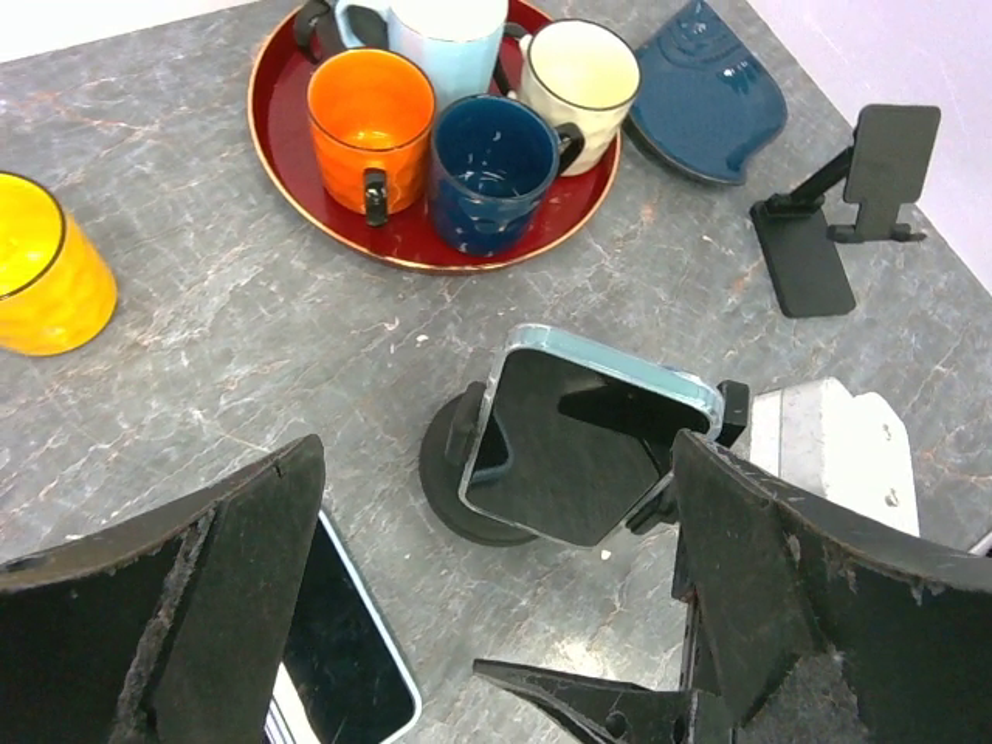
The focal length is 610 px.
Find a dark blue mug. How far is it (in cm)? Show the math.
Pixel: (498, 158)
Opposite edges: (439, 235), (528, 108)
Apparent span = sqrt((528 - 439)^2 + (235 - 108)^2) = 155 px
Real span: about 11.1 cm
Distance = focal length * real span / apparent span = 610 * 11.1 / 155 = 43.7 cm
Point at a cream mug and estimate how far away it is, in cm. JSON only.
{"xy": [580, 78], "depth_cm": 44.7}
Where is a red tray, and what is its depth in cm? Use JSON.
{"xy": [408, 244], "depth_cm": 47.0}
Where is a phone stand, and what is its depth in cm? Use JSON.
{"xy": [887, 161], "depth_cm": 43.7}
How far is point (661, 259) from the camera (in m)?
0.51
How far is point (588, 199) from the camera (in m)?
0.51
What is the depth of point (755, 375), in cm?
49.3
